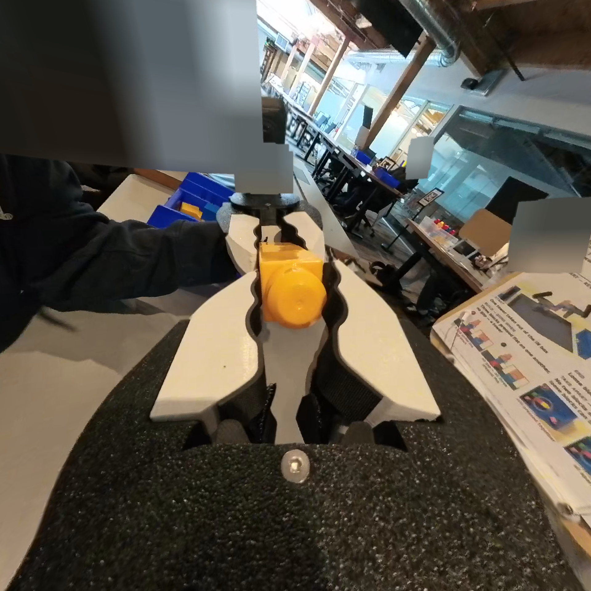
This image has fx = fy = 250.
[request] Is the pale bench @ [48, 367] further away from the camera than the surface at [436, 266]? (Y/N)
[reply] N
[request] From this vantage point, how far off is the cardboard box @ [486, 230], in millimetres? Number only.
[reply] 1754
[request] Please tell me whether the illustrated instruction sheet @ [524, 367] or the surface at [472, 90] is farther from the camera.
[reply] surface at [472, 90]
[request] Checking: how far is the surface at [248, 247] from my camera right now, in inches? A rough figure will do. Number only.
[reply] 7
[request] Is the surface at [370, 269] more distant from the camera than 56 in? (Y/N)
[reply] Y
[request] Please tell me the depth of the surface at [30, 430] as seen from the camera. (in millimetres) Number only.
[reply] 232
